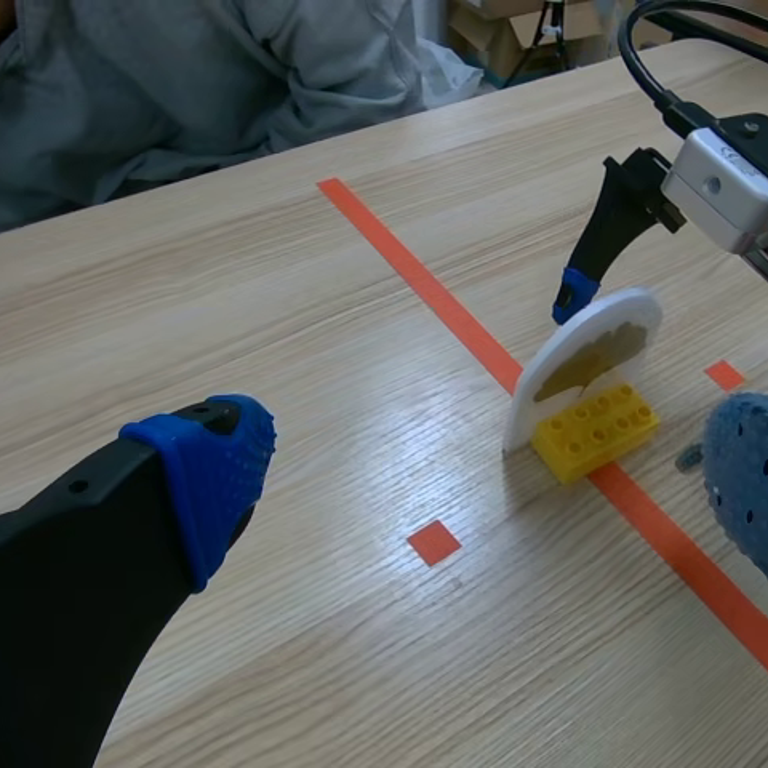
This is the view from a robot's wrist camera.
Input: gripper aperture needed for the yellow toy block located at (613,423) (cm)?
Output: 3.5 cm
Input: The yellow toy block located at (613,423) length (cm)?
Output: 6.5 cm
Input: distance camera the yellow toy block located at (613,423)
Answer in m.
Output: 0.338 m
